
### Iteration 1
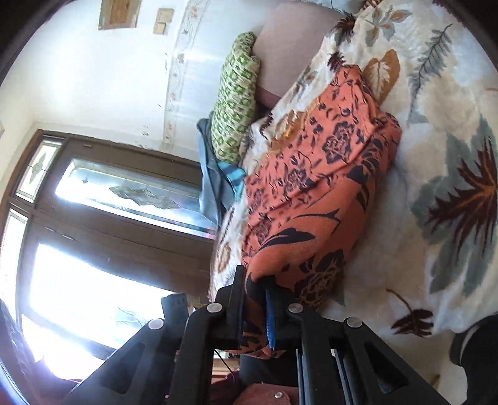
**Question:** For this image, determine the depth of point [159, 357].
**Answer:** 1.9 inches or so.

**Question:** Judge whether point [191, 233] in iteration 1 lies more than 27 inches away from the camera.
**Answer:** Yes


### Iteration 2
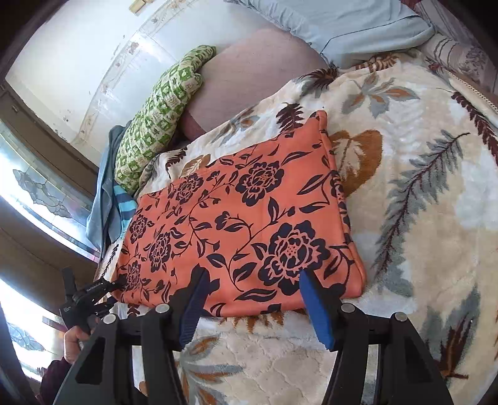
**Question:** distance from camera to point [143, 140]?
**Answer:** The depth is 20.6 inches.

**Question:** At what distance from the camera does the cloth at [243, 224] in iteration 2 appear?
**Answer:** Close to 9.2 inches.

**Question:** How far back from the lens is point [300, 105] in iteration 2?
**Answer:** 12.9 inches, roughly.

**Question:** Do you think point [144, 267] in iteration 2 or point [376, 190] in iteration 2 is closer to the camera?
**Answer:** The nearer one is point [376, 190] in iteration 2.

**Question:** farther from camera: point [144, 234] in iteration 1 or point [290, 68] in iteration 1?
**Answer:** I'd go with point [144, 234] in iteration 1.

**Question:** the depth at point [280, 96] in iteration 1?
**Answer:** About 24.8 inches.

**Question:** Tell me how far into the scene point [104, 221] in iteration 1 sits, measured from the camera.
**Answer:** 41.1 inches, roughly.

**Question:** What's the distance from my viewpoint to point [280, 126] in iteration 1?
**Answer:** 22.4 inches from the camera.

